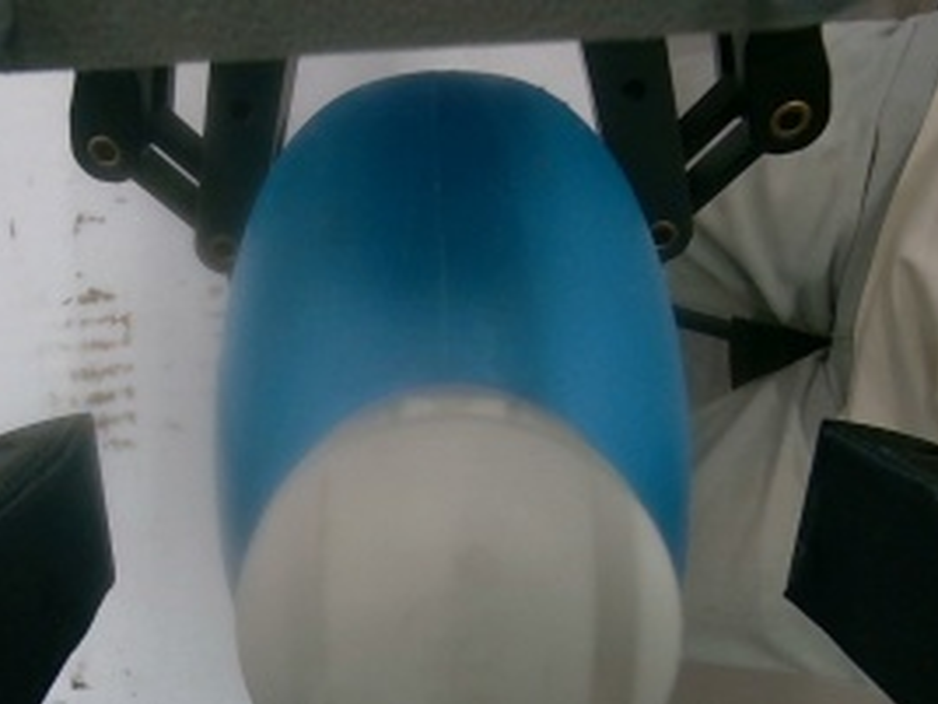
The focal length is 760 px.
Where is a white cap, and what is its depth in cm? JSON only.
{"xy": [460, 621], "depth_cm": 4.7}
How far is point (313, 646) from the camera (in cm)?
4.9
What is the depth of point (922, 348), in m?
0.396
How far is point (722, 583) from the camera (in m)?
0.460
